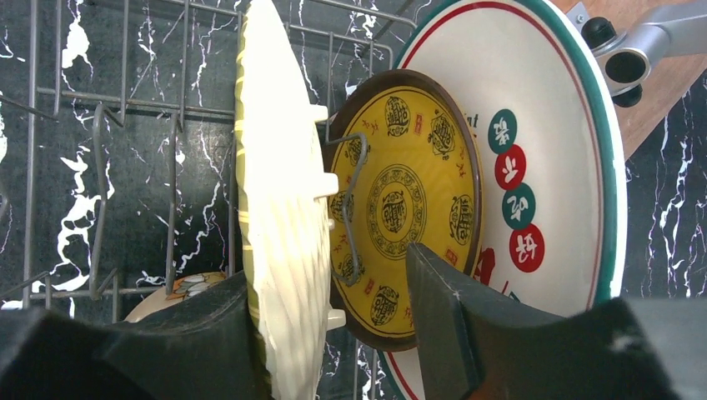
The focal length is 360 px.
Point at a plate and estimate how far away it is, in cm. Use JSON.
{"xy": [416, 203], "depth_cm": 19.0}
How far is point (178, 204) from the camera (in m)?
0.236
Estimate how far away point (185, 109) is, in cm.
23.5
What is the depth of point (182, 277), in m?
0.238
